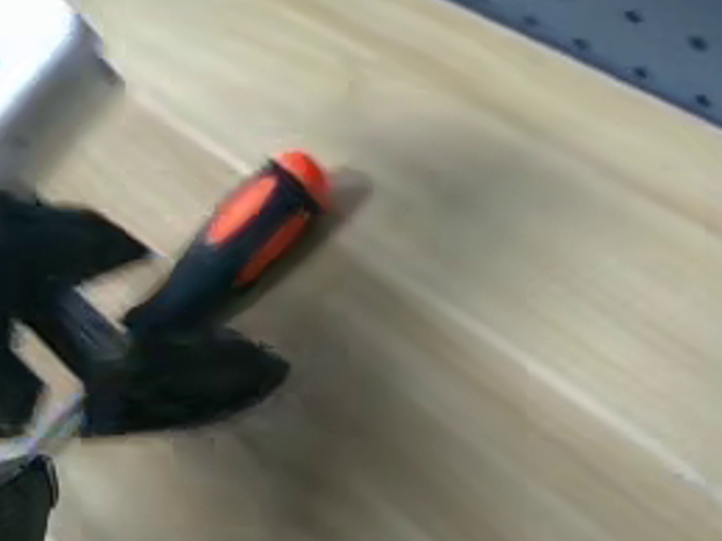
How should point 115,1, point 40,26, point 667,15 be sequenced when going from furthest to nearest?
point 115,1 → point 667,15 → point 40,26

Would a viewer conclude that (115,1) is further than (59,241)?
Yes

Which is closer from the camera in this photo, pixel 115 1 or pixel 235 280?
pixel 235 280

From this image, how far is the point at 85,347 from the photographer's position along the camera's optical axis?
1.007 feet

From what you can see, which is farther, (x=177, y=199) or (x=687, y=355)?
(x=177, y=199)

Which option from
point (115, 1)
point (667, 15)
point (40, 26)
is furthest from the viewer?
point (115, 1)

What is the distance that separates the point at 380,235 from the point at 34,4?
0.14 meters

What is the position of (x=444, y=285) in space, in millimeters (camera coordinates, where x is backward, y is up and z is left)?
(-362, -6, -27)

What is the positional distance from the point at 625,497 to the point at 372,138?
0.557 feet

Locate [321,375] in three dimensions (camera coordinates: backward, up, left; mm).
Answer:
(-359, -35, 13)

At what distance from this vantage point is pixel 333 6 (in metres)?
0.46

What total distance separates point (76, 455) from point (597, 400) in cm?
17.8

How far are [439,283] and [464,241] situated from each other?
0.02 meters

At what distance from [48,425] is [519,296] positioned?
0.544 ft

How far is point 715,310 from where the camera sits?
1.065 feet

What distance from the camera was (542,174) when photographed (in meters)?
0.38

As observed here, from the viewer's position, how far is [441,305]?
0.36 metres

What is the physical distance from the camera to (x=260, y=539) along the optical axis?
0.33 m

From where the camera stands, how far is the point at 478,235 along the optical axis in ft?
1.21

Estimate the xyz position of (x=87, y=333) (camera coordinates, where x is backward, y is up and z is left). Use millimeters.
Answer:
(-308, -18, 77)

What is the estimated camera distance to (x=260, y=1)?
475 millimetres

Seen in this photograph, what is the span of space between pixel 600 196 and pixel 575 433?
0.279 feet

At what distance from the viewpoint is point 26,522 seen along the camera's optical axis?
96 millimetres
